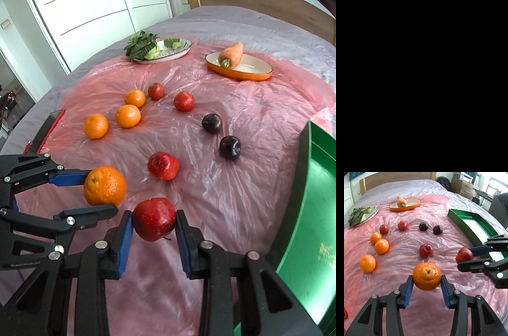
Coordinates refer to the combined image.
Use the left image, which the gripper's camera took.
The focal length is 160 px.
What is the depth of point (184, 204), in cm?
16.4
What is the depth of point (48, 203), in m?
0.216
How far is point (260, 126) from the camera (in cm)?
18.1
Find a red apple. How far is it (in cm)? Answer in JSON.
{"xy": [154, 219], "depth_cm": 10.3}
